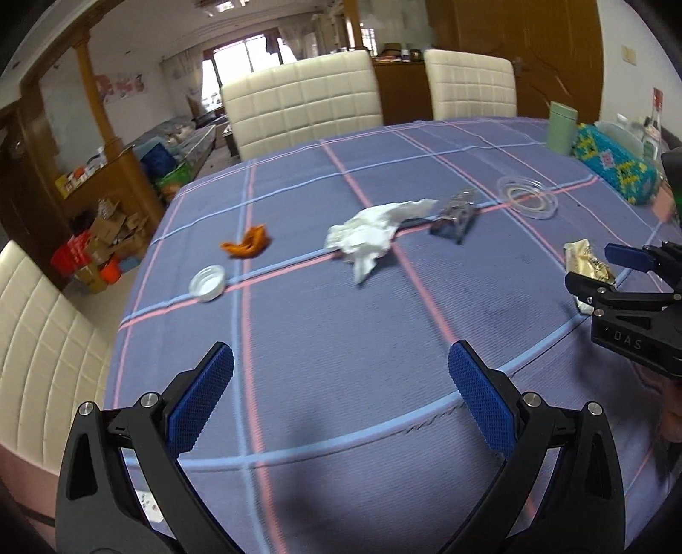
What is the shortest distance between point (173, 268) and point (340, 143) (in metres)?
0.38

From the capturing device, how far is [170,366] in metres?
0.19

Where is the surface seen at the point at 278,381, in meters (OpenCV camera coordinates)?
(-0.044, 0.076, 0.173)

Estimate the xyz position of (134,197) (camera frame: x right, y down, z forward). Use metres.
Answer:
(-1.703, -0.629, 1.612)

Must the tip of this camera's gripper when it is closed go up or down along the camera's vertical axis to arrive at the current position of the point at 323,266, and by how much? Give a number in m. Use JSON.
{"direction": "up", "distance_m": 0.042}

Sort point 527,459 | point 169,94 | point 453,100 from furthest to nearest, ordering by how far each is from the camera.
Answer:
point 169,94 → point 453,100 → point 527,459

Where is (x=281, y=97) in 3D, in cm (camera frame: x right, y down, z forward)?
(-14.7, -44.4, 54.4)

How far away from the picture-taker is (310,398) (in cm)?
16.1

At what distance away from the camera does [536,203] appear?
26.3cm

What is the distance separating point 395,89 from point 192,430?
2166 millimetres

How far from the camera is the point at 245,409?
16.0 cm

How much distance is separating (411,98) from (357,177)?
6.142 feet

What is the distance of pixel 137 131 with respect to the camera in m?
2.61

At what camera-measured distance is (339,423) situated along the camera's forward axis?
0.481 ft

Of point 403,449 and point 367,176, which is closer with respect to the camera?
point 403,449

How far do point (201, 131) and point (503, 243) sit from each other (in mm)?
4914

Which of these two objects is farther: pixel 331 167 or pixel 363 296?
pixel 331 167

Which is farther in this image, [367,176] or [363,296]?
[367,176]

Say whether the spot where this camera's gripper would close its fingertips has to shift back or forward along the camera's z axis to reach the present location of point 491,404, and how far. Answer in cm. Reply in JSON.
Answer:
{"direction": "back", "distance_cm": 6.2}

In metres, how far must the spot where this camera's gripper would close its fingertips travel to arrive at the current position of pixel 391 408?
0.06

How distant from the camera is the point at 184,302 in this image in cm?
24.4

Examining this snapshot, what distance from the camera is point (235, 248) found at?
0.27 meters

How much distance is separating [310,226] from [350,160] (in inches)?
7.27

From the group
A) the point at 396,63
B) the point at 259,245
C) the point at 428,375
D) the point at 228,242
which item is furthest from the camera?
the point at 396,63

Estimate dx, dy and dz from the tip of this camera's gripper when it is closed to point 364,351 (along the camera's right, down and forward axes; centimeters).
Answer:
(1.7, 2.0, 4.9)

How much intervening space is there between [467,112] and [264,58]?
18.471 feet

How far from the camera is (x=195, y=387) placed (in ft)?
0.24
